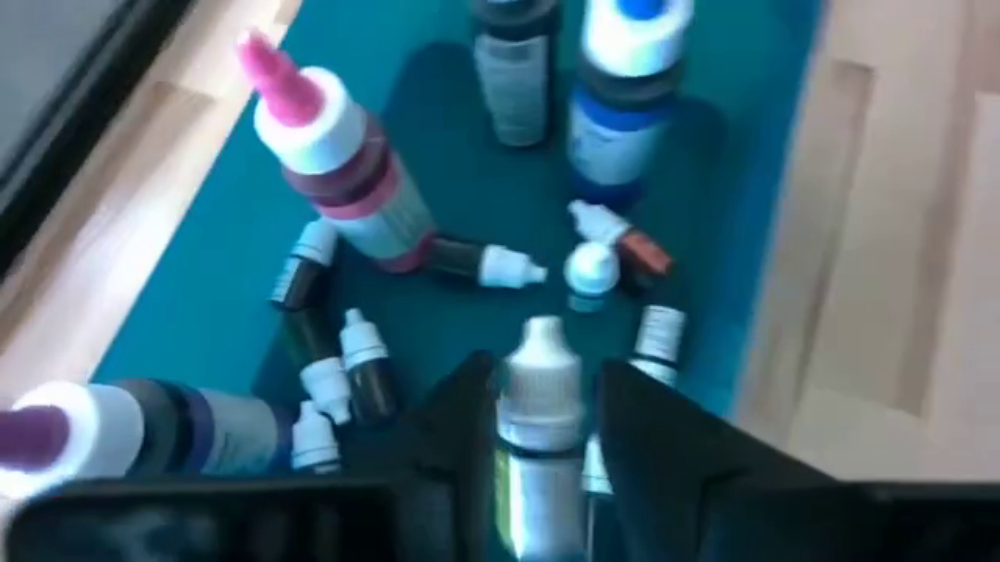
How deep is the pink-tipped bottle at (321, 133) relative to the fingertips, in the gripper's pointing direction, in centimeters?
7.2 centimeters
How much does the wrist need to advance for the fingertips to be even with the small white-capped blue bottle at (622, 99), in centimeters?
8.8 centimeters
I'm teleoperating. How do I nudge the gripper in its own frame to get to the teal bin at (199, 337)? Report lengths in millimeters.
161 millimeters to the left, 53 millimeters down, 126 millimeters forward
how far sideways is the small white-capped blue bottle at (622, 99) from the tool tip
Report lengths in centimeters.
3.0 centimeters to the right
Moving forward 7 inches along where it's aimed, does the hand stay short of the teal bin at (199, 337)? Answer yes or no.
no
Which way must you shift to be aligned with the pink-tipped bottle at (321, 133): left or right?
left
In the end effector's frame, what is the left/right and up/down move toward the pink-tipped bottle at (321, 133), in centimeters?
6.9 centimeters to the left, 4.6 centimeters up
